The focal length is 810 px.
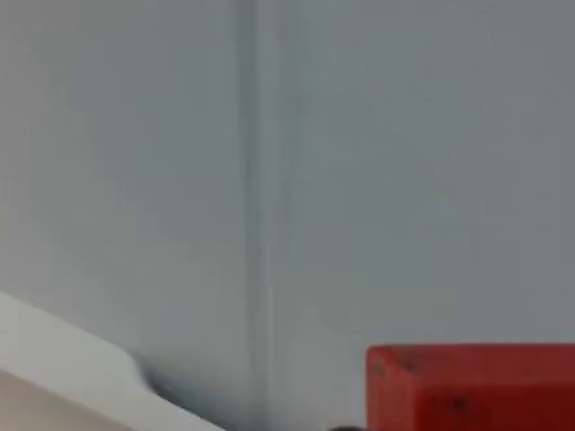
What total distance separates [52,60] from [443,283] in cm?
31.5

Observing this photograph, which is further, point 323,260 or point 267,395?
point 267,395

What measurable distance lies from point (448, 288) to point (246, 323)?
19.2 cm

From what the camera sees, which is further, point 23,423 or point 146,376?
point 146,376

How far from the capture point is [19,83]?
2.023 ft

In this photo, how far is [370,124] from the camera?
477mm

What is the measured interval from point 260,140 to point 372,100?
9.2 centimetres

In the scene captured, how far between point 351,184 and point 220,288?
176 mm

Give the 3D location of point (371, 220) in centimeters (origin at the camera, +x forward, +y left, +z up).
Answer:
(51.6, -5.3, -0.4)

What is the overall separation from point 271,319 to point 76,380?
8.06 inches

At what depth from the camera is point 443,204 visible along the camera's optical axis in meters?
0.479

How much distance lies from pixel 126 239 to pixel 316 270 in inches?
7.15

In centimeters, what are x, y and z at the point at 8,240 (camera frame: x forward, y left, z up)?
(75.5, 26.3, -2.4)

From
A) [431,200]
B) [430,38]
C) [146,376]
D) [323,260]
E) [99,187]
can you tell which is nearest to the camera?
[430,38]

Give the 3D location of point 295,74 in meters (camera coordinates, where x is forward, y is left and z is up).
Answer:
(0.486, -0.004, 0.083)

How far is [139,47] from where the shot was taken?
0.537 m

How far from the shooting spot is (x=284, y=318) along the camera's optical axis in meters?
0.616

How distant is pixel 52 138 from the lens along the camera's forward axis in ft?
2.082

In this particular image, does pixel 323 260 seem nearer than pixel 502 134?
No

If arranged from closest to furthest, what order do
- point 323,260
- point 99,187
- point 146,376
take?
1. point 323,260
2. point 99,187
3. point 146,376

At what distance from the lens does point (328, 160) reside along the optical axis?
0.509 metres

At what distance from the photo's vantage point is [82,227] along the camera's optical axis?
684mm

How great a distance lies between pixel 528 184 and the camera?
0.444 m
